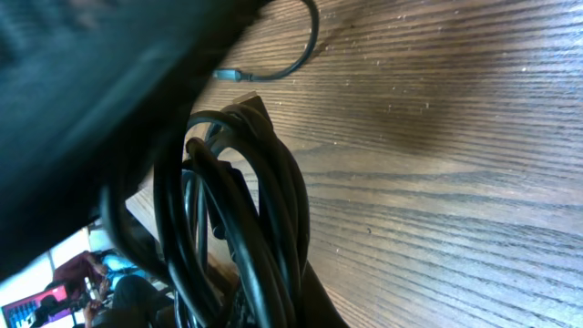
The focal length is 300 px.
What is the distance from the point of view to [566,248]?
12.5 cm

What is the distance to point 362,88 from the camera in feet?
0.609

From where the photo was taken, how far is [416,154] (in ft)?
0.548

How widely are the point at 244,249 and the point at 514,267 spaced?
142mm

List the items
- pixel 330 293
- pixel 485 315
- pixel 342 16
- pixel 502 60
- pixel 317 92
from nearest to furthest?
pixel 502 60 → pixel 485 315 → pixel 342 16 → pixel 317 92 → pixel 330 293

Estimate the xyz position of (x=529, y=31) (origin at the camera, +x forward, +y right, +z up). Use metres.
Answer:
(0.121, 0.100, 0.054)

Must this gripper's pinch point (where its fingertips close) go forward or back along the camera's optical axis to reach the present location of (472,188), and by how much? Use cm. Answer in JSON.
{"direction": "forward", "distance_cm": 5.4}

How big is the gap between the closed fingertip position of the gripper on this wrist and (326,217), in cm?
13.9

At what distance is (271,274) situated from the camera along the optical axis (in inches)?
2.74

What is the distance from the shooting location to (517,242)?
138 millimetres

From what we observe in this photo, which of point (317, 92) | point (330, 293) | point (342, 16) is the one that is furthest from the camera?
point (330, 293)

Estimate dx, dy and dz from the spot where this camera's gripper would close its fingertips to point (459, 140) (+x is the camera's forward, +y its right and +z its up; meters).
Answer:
(0.054, 0.087, 0.046)

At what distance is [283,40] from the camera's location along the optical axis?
229 mm

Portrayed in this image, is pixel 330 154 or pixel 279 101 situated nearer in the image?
pixel 330 154

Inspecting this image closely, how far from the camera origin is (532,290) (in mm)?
137

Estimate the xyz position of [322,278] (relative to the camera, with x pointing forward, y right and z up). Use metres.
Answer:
(0.246, 0.028, -0.097)

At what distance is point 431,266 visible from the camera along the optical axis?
173mm

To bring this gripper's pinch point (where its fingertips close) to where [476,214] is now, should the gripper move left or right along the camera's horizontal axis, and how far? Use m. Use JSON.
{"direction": "right", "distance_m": 0.096}

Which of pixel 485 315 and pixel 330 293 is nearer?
pixel 485 315

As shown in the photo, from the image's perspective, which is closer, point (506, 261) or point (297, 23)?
point (506, 261)

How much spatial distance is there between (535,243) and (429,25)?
0.115 meters

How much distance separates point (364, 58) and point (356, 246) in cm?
12.8

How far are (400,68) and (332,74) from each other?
49 mm

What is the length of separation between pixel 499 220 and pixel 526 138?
0.041m

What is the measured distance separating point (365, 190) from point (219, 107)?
19.3 centimetres

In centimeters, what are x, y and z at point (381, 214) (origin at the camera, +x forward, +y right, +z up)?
(19.2, 6.0, -3.4)

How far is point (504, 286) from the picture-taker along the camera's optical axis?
0.478ft
